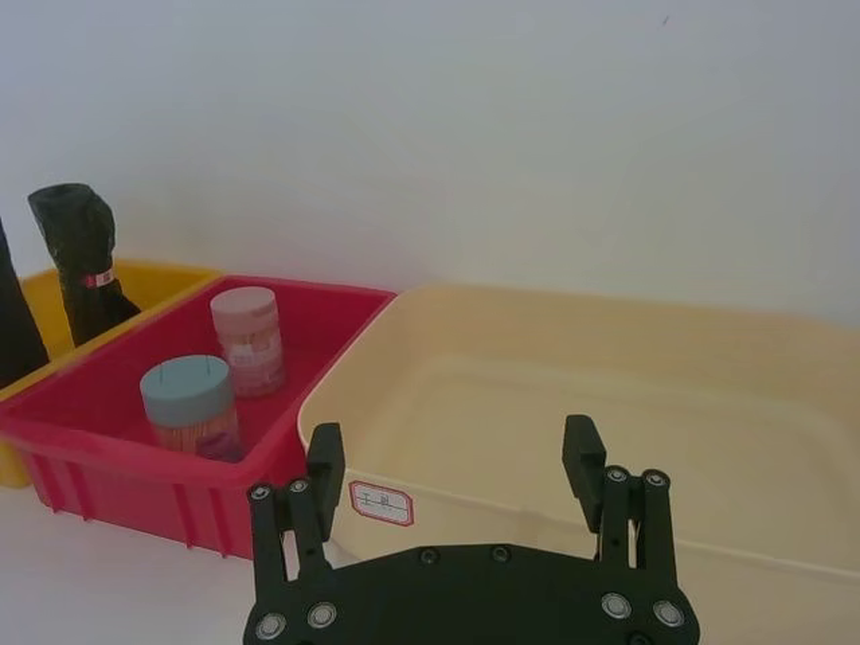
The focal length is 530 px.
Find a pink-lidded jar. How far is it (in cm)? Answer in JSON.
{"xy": [246, 309], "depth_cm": 40.1}
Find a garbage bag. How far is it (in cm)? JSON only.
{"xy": [75, 221], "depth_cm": 40.6}
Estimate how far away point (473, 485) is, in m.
0.354
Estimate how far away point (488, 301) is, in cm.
45.6
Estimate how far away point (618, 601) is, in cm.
10.1
